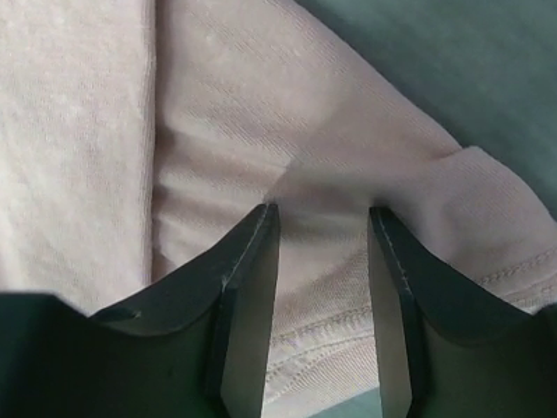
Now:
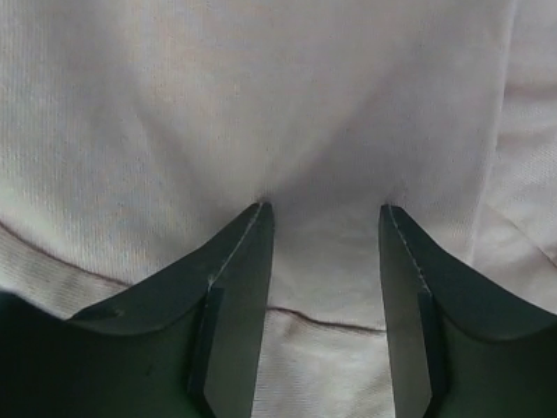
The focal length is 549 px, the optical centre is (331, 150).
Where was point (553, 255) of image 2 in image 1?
hidden
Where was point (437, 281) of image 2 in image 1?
on the gripper
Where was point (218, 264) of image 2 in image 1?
on the gripper
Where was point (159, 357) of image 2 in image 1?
on the gripper
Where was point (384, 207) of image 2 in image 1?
on the gripper
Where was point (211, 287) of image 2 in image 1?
on the gripper
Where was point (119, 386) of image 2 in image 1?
on the gripper
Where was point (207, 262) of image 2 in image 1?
on the gripper
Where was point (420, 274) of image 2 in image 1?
on the gripper
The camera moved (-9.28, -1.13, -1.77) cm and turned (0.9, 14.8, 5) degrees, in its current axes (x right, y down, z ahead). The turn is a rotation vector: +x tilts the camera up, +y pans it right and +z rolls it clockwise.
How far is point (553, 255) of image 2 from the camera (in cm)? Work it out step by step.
Match in image 1: hidden, so can't triangulate
Estimated depth: about 17.1 cm
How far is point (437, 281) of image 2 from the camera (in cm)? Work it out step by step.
Match in image 1: it moves with the camera, so can't triangulate
Estimated depth: about 8.9 cm
